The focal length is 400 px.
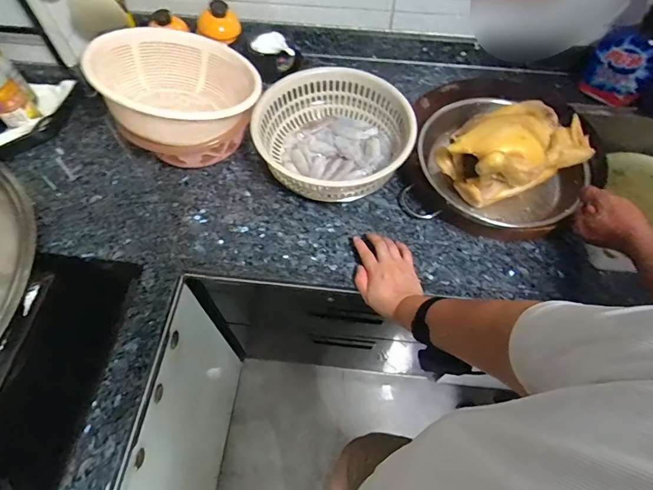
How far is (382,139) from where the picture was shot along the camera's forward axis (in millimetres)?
798

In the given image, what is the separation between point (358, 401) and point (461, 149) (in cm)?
99.0

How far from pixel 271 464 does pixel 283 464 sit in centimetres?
4.2

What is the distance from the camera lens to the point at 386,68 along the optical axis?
94.3cm

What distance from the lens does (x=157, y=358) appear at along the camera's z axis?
61.3 cm

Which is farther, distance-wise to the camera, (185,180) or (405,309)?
(185,180)

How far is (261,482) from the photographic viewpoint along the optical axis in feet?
4.092

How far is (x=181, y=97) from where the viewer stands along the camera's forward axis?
31.15 inches

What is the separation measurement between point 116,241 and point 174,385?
0.655m

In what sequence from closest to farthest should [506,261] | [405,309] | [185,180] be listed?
[405,309] → [506,261] → [185,180]

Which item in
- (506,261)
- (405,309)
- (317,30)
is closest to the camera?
(405,309)

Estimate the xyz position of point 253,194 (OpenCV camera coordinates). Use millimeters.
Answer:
(-138, -96, 760)

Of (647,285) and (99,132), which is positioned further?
(99,132)

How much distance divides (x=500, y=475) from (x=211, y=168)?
70.7 centimetres

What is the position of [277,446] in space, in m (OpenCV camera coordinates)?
(-0.162, 0.664, 1.325)

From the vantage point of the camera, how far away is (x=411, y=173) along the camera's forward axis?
739mm

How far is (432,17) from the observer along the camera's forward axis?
0.858 m

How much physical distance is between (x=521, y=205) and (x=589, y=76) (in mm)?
451

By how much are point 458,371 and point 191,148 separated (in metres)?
0.569

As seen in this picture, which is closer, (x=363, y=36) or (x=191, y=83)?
(x=191, y=83)

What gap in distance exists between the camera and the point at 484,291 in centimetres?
65.6

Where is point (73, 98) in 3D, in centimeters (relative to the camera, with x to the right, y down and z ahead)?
(-55.8, -32.5, 88.9)

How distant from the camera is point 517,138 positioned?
604 millimetres
